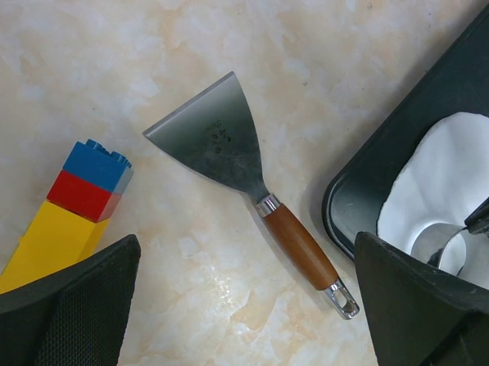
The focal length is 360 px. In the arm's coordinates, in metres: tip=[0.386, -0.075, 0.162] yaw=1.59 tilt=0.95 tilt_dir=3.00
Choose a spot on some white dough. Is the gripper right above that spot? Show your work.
White dough: pixel (454, 170)
Spot straight below the gripper: (211, 230)
Gap right in the image ≈ 0.233 m
Gap up in the image ≈ 0.056 m
Image right, in the arm's axes = (cos(yaw), sin(yaw)) = (cos(1.59), sin(1.59)) = (-0.019, 1.000)
Image up, in the arm's axes = (-sin(yaw), cos(yaw)) = (-1.000, -0.019)
Move = gap right · image right + gap up · image up = 0.233 · (-0.019, 1.000) + 0.056 · (-1.000, -0.019) = (-0.060, 0.232) m
Target = tip + move = (0.386, -0.075) + (-0.060, 0.232) = (0.326, 0.157) m
Distance to move = √((-0.060)² + 0.232²) = 0.240 m
Lined up (within 0.02 m)? 0.240 ≥ 0.02, so no
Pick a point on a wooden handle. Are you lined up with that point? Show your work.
Wooden handle: pixel (297, 242)
Spot straight below the gripper: (211, 230)
Gap right in the image ≈ 0.066 m
Gap up in the image ≈ -0.009 m
Image right, in the arm's axes = (cos(yaw), sin(yaw)) = (cos(1.59), sin(1.59)) = (-0.019, 1.000)
Image up, in the arm's axes = (-sin(yaw), cos(yaw)) = (-1.000, -0.019)
Move = gap right · image right + gap up · image up = 0.066 · (-0.019, 1.000) + (-0.009) · (-1.000, -0.019) = (0.008, 0.066) m
Target = tip + move = (0.386, -0.075) + (0.008, 0.066) = (0.394, -0.009) m
Distance to move = √(0.008² + 0.066²) = 0.066 m
Lined up (within 0.02 m)? 0.066 ≥ 0.02, so no
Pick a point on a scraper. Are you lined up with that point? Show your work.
Scraper: pixel (206, 134)
Spot straight below the gripper: (211, 230)
Gap right in the image ≈ -0.007 m
Gap up in the image ≈ 0.077 m
Image right, in the arm's axes = (cos(yaw), sin(yaw)) = (cos(1.59), sin(1.59)) = (-0.019, 1.000)
Image up, in the arm's axes = (-sin(yaw), cos(yaw)) = (-1.000, -0.019)
Move = gap right · image right + gap up · image up = -0.007 · (-0.019, 1.000) + 0.077 · (-1.000, -0.019) = (-0.077, -0.008) m
Target = tip + move = (0.386, -0.075) + (-0.077, -0.008) = (0.309, -0.083) m
Distance to move = √((-0.077)² + (-0.008)²) = 0.077 m
Lined up (within 0.02 m)? 0.077 ≥ 0.02, so no
